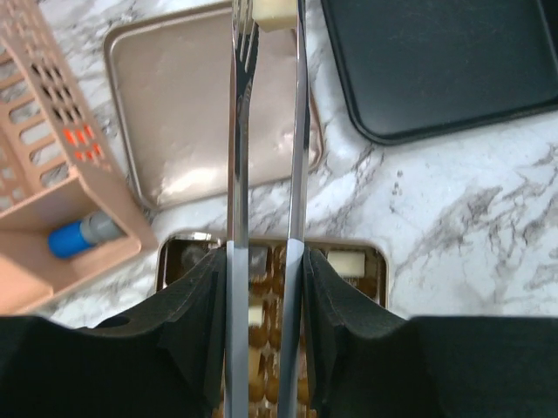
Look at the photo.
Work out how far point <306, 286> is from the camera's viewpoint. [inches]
4.7 inches
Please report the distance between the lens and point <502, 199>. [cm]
33.4 centimeters
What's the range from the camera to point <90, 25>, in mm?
343 millimeters
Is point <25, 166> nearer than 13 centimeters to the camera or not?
no
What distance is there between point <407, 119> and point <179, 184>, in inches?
9.1 inches
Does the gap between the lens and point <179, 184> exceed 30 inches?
no
